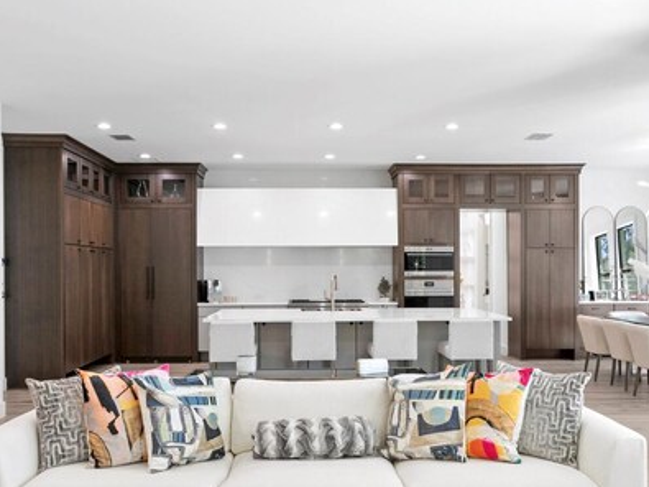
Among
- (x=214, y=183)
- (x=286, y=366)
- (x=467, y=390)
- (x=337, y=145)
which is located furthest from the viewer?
(x=214, y=183)

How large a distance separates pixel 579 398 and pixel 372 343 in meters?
3.30

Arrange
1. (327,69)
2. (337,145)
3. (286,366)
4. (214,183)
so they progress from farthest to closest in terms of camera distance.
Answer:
1. (214,183)
2. (337,145)
3. (286,366)
4. (327,69)

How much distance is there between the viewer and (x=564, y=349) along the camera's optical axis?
8.64 m

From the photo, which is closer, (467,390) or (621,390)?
(467,390)

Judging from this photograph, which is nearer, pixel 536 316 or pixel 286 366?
pixel 286 366

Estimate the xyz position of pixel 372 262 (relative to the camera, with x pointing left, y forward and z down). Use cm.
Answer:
(-67, 914, 27)

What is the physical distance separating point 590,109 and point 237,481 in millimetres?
4744

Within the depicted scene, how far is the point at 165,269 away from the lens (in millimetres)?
8656

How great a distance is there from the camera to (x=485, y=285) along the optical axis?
9517 mm

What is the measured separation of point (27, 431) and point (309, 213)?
5960 mm

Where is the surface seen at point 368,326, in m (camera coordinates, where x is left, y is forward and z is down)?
(-0.44, 6.41, 0.81)

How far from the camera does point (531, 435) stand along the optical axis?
3.01 m

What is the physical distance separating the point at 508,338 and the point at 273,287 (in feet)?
10.8

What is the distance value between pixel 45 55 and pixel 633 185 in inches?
314

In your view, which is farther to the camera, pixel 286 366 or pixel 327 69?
pixel 286 366

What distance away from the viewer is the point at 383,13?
12.3ft

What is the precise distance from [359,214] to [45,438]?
6061 millimetres

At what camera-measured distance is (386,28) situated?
396cm

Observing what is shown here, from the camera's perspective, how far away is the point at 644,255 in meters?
9.18

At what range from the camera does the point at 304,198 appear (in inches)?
340

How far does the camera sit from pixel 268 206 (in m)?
8.66

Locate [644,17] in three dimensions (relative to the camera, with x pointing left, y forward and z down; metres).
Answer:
(-1.85, 3.79, -1.30)
